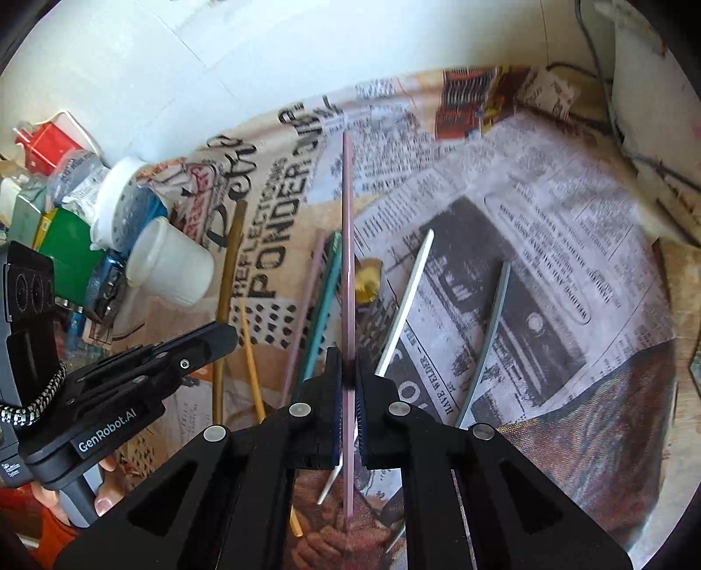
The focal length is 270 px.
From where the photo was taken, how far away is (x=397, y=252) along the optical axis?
0.720ft

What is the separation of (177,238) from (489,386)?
336mm

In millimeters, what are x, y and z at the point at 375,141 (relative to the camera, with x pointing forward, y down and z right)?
(286, -176, 39)

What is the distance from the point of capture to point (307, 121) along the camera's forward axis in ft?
1.091

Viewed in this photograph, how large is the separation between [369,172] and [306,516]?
1.094ft

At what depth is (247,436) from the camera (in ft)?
0.225

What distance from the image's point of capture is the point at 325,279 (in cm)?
23.3

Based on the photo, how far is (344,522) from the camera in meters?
0.152

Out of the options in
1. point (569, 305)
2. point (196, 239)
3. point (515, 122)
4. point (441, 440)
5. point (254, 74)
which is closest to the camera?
point (441, 440)

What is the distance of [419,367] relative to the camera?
0.590ft

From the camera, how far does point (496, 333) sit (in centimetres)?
16.5

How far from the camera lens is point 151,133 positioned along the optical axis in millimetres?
356

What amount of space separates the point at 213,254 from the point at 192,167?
23.3 centimetres

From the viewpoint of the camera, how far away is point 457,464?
0.204 feet

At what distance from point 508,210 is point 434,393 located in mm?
157

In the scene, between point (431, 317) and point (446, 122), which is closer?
point (431, 317)

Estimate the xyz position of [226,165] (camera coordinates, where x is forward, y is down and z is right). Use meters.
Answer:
(0.422, -0.226, -0.211)

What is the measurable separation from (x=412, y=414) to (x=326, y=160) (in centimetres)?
30.9

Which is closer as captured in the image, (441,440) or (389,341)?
(441,440)

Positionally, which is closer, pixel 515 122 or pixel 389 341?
pixel 389 341

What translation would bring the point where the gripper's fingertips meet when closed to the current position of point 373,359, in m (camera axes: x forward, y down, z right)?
(0.066, 0.015, 0.021)

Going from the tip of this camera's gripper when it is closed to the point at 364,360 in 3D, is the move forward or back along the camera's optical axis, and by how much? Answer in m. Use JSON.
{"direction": "back", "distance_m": 0.020}

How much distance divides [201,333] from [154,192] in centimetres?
40.8

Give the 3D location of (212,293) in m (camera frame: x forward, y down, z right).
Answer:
(0.306, 0.005, -0.160)

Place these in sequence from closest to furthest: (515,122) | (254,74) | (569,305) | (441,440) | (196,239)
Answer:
(441,440) → (569,305) → (515,122) → (254,74) → (196,239)

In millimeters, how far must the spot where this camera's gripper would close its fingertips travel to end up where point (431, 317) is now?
88

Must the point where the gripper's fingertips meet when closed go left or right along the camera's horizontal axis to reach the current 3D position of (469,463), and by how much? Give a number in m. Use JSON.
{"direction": "right", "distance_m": 0.034}
